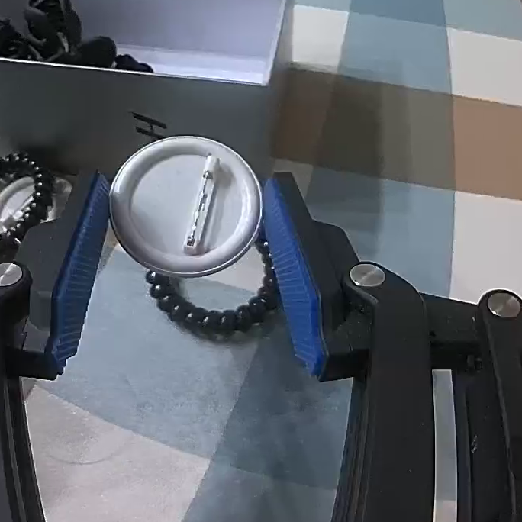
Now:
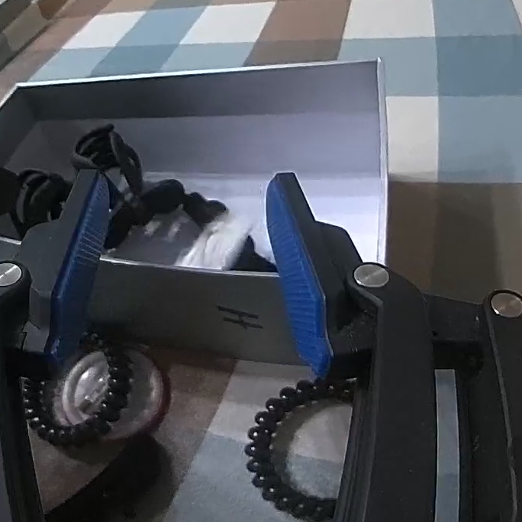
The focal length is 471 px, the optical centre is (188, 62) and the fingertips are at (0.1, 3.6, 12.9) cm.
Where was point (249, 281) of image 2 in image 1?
[157, 83]
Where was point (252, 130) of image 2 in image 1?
[176, 5]
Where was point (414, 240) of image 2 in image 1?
[309, 115]
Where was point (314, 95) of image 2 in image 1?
out of view
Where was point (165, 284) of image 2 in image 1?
[89, 91]
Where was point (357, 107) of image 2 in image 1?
out of view
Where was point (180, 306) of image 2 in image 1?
[101, 114]
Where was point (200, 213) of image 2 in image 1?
[129, 67]
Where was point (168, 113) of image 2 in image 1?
out of view
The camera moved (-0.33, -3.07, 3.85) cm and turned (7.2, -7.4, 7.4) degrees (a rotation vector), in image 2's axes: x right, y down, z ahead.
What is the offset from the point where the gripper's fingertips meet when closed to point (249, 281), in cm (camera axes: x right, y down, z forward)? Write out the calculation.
Same point in image 1: (157, 83)
Lens distortion: too large to triangulate
Estimated depth ≈ 11.1 cm
Right of the camera ≈ 1.5 cm
Down from the camera ≈ 5.6 cm
Offset = (right, down, depth) - fingertips = (1.5, 5.6, 11.1) - (0.1, 3.6, 12.9) = (1.4, 2.0, -1.8) cm
If I closed now, would that point be between the fingertips? maybe
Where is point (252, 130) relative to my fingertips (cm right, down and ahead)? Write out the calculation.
Same point in image 1: (176, 5)
Lens distortion: small
Without the rotation = (176, 5) rotated by (-7.2, 7.4, -7.4) degrees = (233, 62)
Parallax in y = 62 - 130 = -68 px
Pixels from centre = 62 - 62 = 0 px
Depth = (focal length * move down - pixels from centre * move ahead) / parallax = (471 * (-3.07) - 0 * 3.85) / (-68) = (-1445.97 - 0) / (-68) = -1445.97 / (-68) = 21.3 cm
Right of the camera = (x - centre x) * depth / focal length = (252 - 188) * 21.3 / 471 = 2.9 cm
Down from the camera = (y - centre y) * depth / focal length = (130 - 62) * 21.3 / 471 = 3.1 cm
Offset = (right, down, depth) - fingertips = (2.9, 3.1, 21.3) - (0.1, 3.6, 12.9) = (2.8, -0.5, 8.4) cm
If I closed now, would that point be between the fingertips? no
